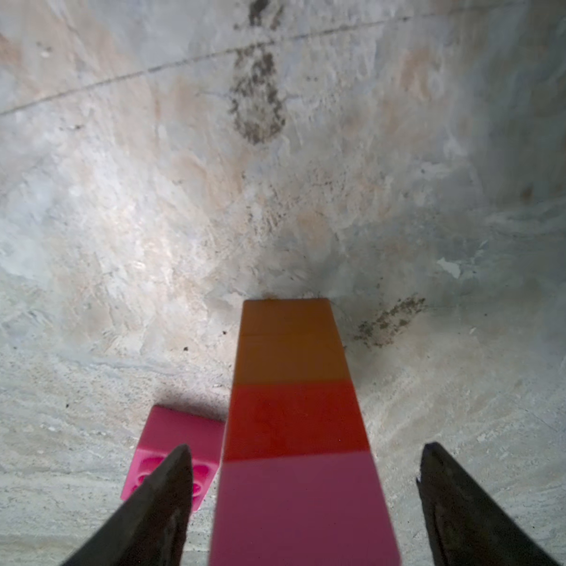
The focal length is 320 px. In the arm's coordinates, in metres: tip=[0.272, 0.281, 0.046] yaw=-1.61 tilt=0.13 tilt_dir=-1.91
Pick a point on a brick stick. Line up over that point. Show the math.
Brick stick: at (291, 367)
Where the gripper would land: (291, 362)
Gap right in the picture ≈ -0.002 m
Gap up in the picture ≈ 0.027 m
Picture right, in the arm's axes = (cos(yaw), sin(yaw)) = (cos(-1.61), sin(-1.61)) = (-0.039, -0.999)
Picture up, in the arm's axes = (-sin(yaw), cos(yaw)) = (0.999, -0.039)
Move = gap right * picture right + gap up * picture up = -0.002 * (-0.039, -0.999) + 0.027 * (0.999, -0.039) = (0.027, 0.001) m
Goal = tip + move = (0.272, 0.281) + (0.027, 0.001) = (0.299, 0.282) m
Distance to move = sqrt(0.027^2 + 0.001^2) = 0.027 m
Lined up before moving (within 0.02 m)? 0.027 >= 0.02, so no
